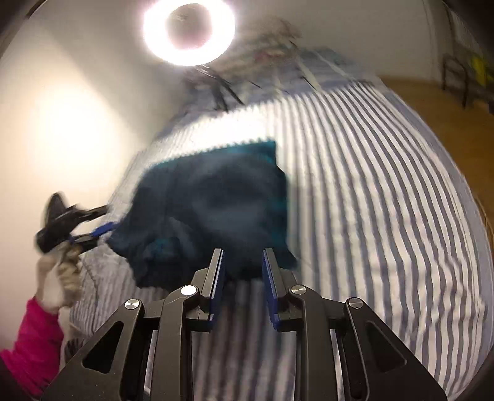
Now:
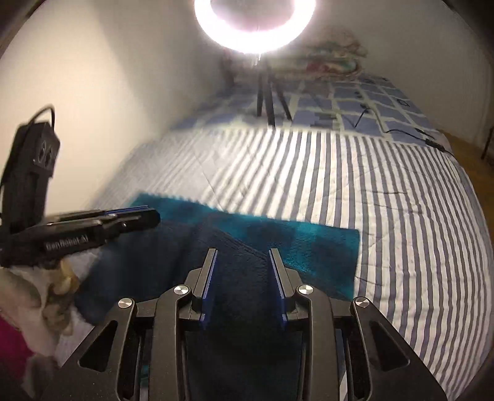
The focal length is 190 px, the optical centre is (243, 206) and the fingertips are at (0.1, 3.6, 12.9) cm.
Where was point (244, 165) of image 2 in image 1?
[211, 141]
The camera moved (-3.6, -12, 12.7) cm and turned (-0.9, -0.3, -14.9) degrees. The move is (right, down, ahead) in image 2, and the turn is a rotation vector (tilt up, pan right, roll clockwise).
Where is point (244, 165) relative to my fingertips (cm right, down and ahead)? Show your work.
Match in image 1: (211, 141)
Lens distortion: too large to triangulate
Depth by eye ≈ 35.7 cm
Right of the camera ≈ 0.2 cm
Down from the camera ≈ -7.9 cm
Offset = (right, down, depth) − fingertips = (0.2, -7.9, 35.7) − (0.1, 3.6, 12.9) = (0.1, -11.5, 22.8) cm
Would the fingertips close on that exact spot? no
